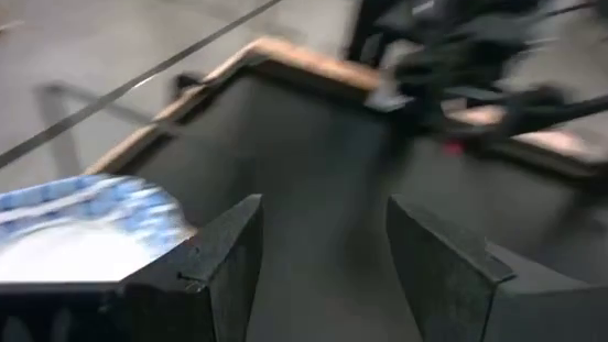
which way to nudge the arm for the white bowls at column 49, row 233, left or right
left
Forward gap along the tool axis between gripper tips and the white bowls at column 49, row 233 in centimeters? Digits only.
17.1
